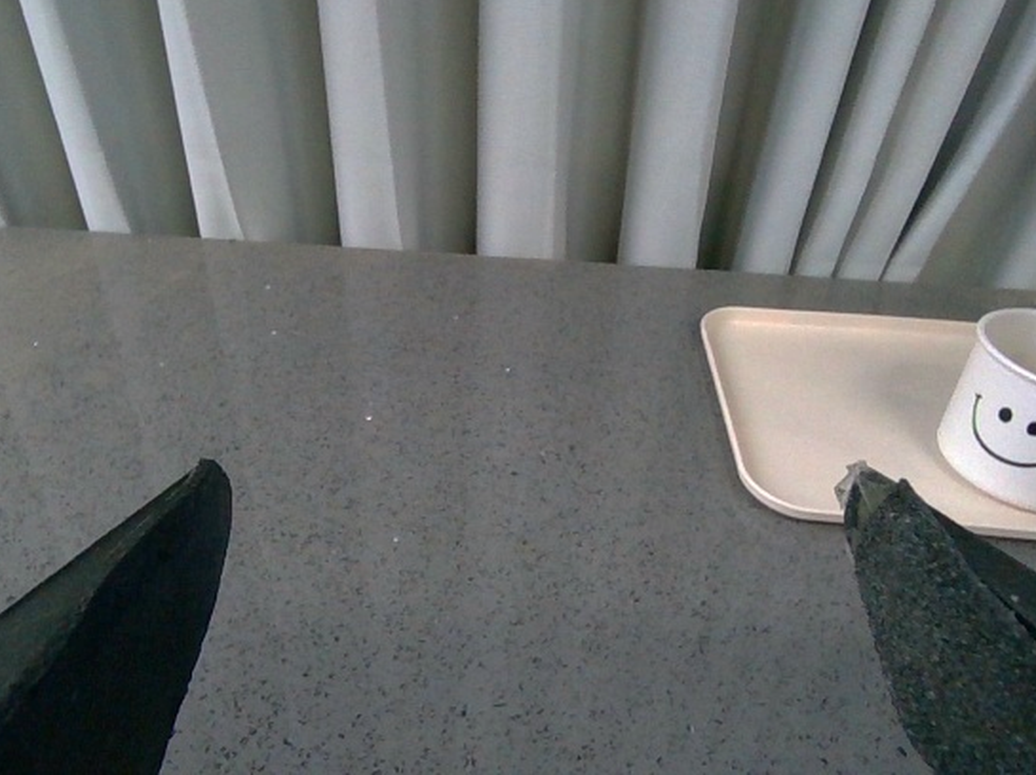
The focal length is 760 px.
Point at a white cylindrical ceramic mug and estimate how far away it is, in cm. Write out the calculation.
Position in the image: (1006, 424)
Edge pixels: (1004, 310), (1004, 500)
Apparent size = 500 - 310 = 190 px
Real size ≈ 11.1 cm
Distance = focal length * real size / apparent size = 760 * 11.1 / 190 = 44.4 cm
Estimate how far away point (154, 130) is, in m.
0.699
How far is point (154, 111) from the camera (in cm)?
68.8
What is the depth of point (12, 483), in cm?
43.9
